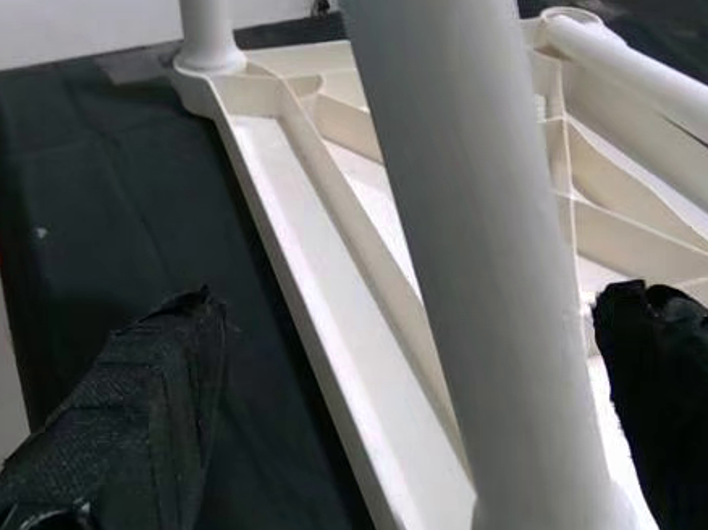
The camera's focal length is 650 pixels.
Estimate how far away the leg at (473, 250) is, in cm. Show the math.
Actual size ≈ 3.2 cm
Edges: (414, 265), (561, 228)
Apparent size = √((561 − 414)² + (265 − 228)²) = 152 px
Depth = focal length × actual size ÷ apparent size = 650 × 3.2 ÷ 152 = 13.7 cm
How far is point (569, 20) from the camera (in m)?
0.552
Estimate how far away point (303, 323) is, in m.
0.316
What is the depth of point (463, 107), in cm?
11.9
